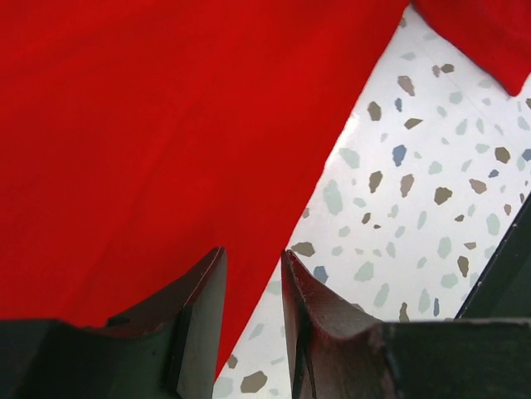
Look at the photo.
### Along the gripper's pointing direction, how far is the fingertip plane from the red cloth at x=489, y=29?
22.6 centimetres along the approach axis.

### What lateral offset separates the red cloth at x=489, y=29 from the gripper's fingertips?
About 20.7 centimetres right.

